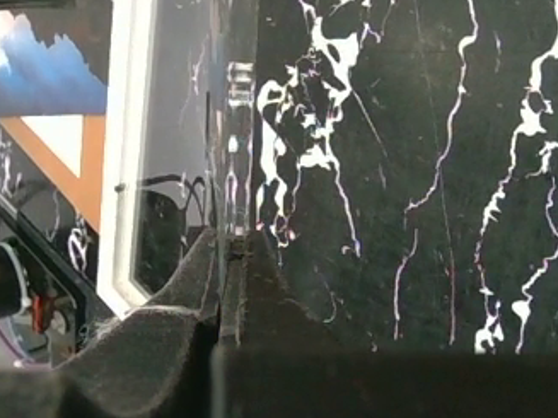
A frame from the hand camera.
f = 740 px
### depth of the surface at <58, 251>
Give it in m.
about 0.589 m

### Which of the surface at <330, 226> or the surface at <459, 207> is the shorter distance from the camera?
the surface at <459, 207>

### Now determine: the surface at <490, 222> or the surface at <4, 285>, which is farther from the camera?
the surface at <4, 285>

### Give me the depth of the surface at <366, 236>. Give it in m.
about 0.323 m

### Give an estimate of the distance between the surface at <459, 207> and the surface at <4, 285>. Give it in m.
about 0.454 m

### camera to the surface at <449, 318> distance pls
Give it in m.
about 0.298 m

